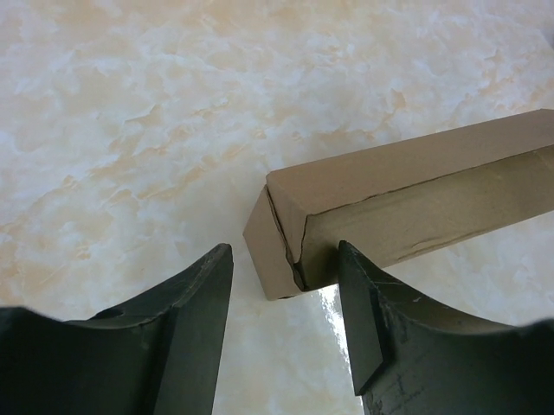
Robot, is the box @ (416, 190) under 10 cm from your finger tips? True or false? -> true
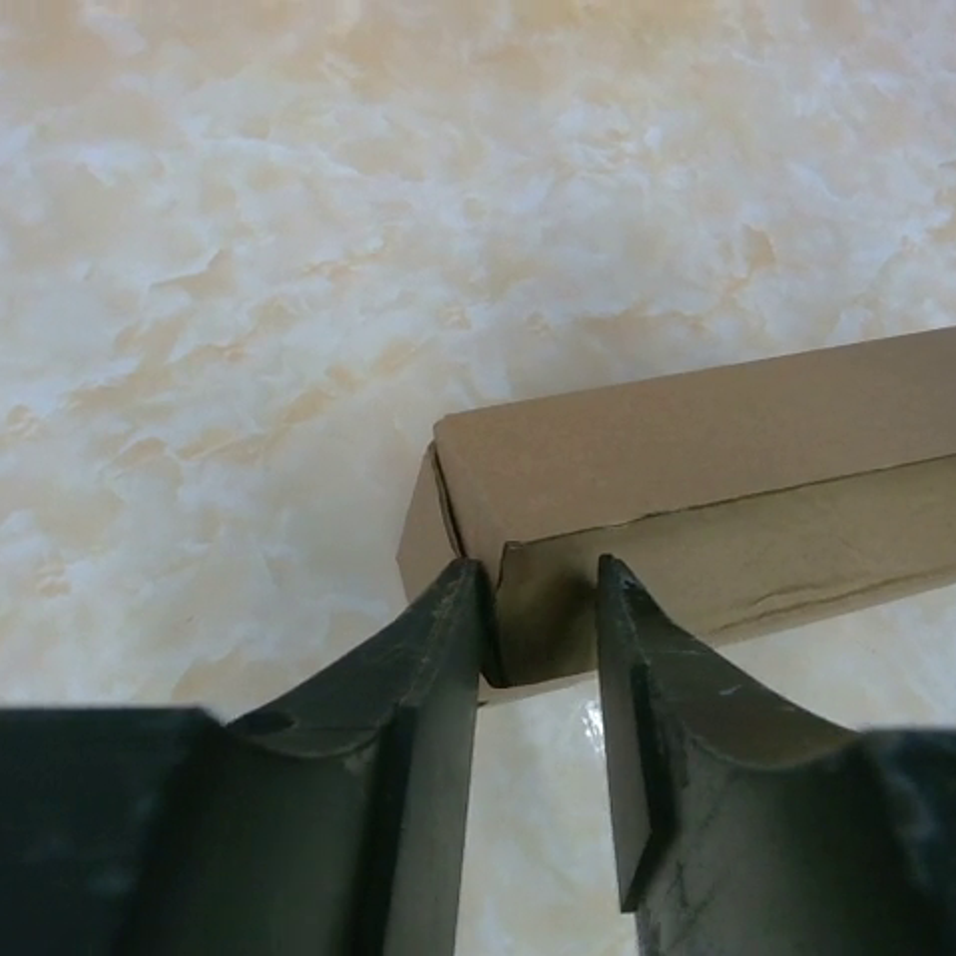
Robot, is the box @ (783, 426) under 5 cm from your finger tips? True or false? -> false
